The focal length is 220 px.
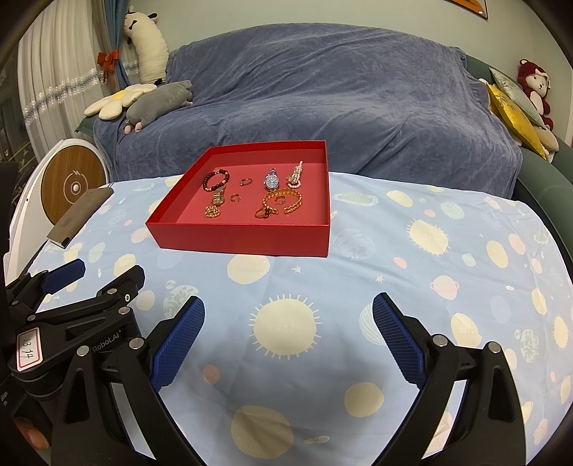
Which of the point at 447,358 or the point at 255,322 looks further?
the point at 255,322

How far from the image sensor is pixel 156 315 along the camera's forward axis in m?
0.208

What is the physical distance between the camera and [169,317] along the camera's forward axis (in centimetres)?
20.8

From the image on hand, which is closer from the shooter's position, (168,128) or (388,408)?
(388,408)

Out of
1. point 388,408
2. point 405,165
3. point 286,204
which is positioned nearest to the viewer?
point 388,408

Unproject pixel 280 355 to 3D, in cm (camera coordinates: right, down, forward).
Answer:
(-0.6, 11.1, 17.8)

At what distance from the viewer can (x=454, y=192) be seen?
0.333 meters

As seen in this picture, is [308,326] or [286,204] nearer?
[308,326]

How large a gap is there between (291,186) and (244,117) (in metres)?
0.579

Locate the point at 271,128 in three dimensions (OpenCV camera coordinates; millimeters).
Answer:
(-55, -383, 745)

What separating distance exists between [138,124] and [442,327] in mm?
1340

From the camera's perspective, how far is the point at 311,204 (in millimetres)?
327

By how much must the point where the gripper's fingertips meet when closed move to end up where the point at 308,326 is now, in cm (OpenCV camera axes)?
(2.0, 5.3, 6.8)

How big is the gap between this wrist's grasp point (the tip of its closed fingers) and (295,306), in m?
0.093

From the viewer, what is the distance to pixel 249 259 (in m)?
0.263

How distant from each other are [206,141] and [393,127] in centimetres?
72.7

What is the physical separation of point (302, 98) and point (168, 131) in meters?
0.622

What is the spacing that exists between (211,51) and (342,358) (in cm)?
165.8

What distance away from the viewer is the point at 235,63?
1011 mm

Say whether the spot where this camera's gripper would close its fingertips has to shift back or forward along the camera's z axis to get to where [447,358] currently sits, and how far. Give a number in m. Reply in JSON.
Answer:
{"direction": "back", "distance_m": 0.078}

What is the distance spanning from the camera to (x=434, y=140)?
636mm

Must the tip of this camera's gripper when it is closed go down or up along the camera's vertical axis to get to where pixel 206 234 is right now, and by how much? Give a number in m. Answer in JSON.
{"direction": "up", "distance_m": 0.034}

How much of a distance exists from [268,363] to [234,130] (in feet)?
2.647

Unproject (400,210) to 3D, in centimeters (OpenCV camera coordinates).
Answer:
(17.4, -3.5, 30.6)

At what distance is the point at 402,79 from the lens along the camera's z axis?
836 mm

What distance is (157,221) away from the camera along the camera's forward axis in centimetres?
27.9

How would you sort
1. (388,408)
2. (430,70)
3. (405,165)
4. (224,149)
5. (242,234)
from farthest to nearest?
(430,70) > (405,165) > (224,149) > (242,234) > (388,408)
